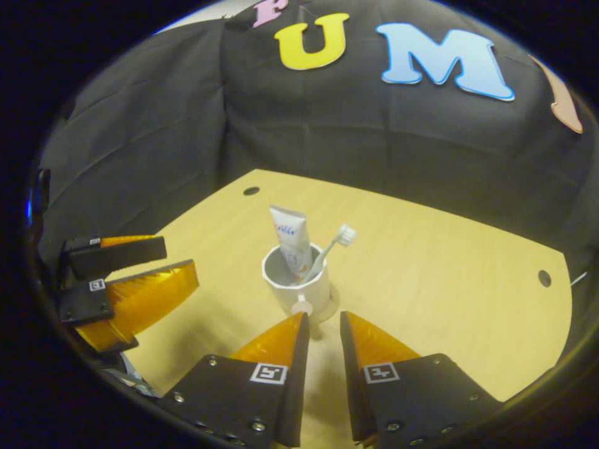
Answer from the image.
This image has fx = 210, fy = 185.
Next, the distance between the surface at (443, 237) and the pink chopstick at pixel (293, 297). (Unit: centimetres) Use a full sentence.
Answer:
I can't find the pink chopstick in this picture.
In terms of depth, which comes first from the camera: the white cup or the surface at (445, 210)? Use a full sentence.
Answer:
Of the white cup and the surface at (445, 210), the camera is closer to the white cup.
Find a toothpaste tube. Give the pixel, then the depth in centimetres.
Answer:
(291, 240), 21.7cm
